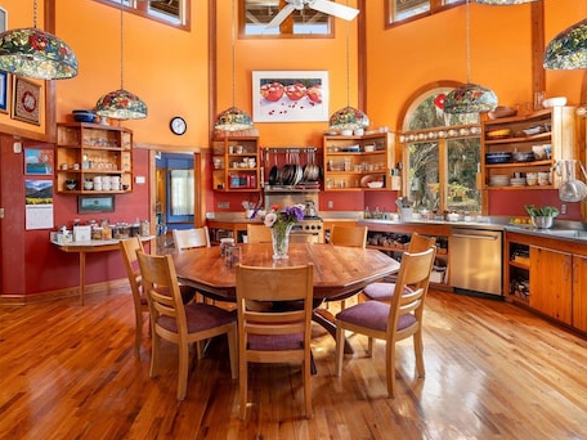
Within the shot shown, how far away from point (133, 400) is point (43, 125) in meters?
3.75

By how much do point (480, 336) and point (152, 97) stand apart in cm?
536

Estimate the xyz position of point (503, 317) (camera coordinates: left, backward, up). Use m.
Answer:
(-2.30, -4.15, -1.05)

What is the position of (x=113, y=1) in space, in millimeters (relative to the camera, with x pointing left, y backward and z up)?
(2668, -4915, 3235)

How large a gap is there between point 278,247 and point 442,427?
1667 mm

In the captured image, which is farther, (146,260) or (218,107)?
(218,107)

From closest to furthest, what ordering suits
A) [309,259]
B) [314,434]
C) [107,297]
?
[314,434], [309,259], [107,297]

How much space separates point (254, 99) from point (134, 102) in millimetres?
2999

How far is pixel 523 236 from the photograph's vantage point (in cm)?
432

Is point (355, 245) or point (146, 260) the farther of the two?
point (355, 245)

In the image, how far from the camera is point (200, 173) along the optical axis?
602cm

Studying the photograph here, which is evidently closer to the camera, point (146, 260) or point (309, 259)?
point (146, 260)

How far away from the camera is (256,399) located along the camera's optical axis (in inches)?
97.2

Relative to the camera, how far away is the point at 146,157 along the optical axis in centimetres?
539

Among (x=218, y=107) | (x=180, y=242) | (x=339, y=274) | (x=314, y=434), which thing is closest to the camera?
(x=314, y=434)

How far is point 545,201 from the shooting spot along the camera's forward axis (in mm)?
4673

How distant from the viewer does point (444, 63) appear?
5506mm

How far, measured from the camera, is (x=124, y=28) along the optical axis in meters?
5.03

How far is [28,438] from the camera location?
2.03 m

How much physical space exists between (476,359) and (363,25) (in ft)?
18.1

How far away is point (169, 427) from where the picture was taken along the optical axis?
2.15 metres

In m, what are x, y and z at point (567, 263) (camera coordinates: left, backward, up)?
(-2.68, -3.72, -0.41)

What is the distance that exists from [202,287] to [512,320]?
342 centimetres
